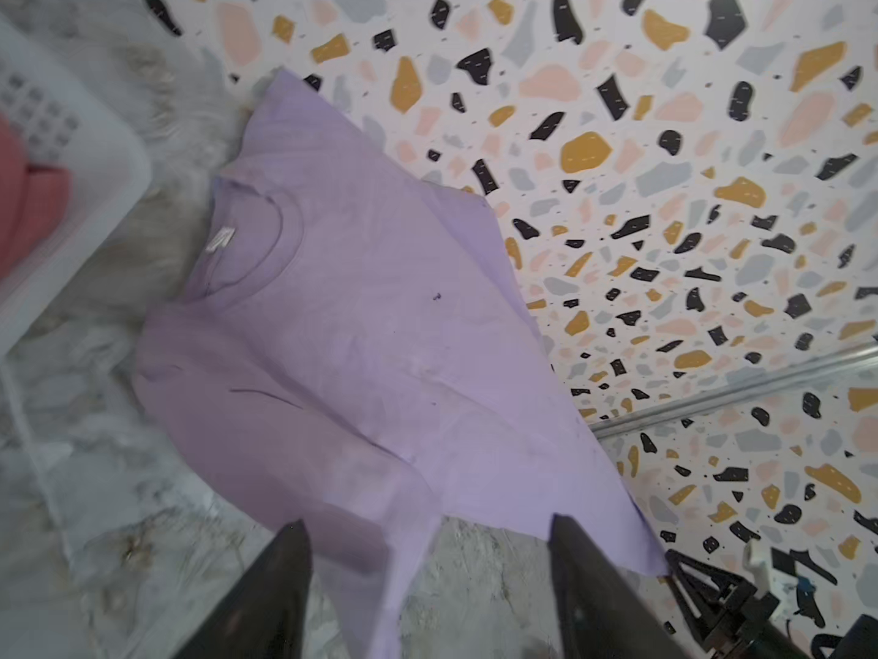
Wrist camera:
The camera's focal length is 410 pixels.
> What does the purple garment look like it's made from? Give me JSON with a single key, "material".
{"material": "fabric"}
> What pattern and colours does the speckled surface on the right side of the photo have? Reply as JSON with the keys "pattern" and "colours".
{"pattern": "terrazzo-like irregular chips", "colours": ["white", "black", "mustard yellow", "pink", "grey"]}
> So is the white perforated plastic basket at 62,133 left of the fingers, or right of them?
left
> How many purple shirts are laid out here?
There is one purple shirt.
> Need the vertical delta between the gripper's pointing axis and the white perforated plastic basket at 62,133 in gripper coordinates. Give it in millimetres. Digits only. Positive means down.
-63
